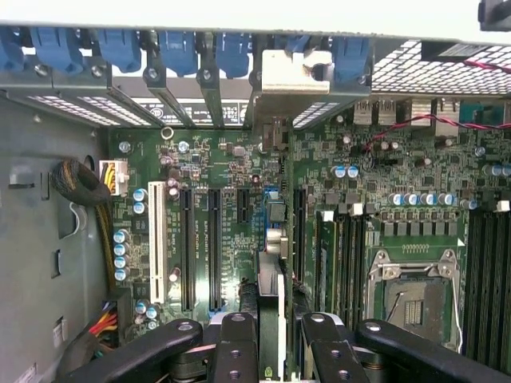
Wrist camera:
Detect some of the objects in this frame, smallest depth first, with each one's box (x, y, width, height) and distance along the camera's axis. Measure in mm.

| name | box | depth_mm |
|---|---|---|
| blue plastic latch | [30, 27, 54, 48] | 102 |
| blue plastic latch | [97, 29, 44, 44] | 105 |
| blue plastic latch | [158, 31, 40, 46] | 107 |
| blue plastic latch | [216, 33, 33, 45] | 107 |
| blue plastic latch | [332, 38, 37, 45] | 110 |
| black cable bundle | [51, 159, 64, 131] | 163 |
| white PCI slot | [148, 181, 20, 123] | 216 |
| blue silver capacitor | [133, 188, 15, 14] | 220 |
| blue silver capacitor | [113, 229, 16, 14] | 221 |
| black PCI slot | [180, 189, 16, 123] | 224 |
| black PCI slot | [236, 188, 14, 35] | 226 |
| black PCI slot | [208, 189, 14, 122] | 226 |
| blue silver capacitor | [347, 165, 11, 14] | 229 |
| blue silver capacitor | [331, 165, 16, 14] | 229 |
| black memory slot | [293, 189, 14, 92] | 231 |
| black PCI slot | [337, 215, 29, 116] | 236 |
| blue silver capacitor | [482, 164, 20, 12] | 238 |
| black PCI slot | [463, 211, 48, 161] | 251 |

